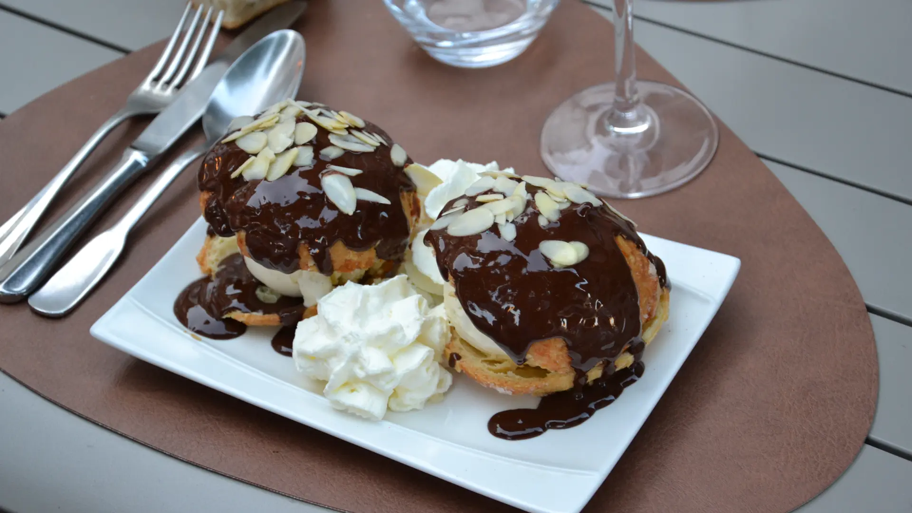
depth of the spoon handle at pixel [103, 248]
Give it in centimetres. -> 53.8
Tell me the distance from the camera to the wine glass base. Give it in centimetres. -> 56.9
For my depth test, please say which of the spot at [454, 33] and the chocolate-covered profiterole at pixel [547, 288] is the farther object. -> spot at [454, 33]
camera to the spot at [486, 229] distance pls
Give it in centimetres. -> 44.4
For this image, determine the depth of the spot at [284, 242]. Give it in centimetres. -> 46.6
Can you tell how far the spot at [544, 69] is from the camera in centimetres? -> 61.7
